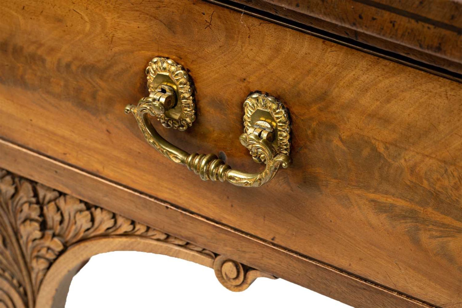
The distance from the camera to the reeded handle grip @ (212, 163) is 643 millimetres.
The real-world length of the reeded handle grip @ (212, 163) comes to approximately 110 millimetres.
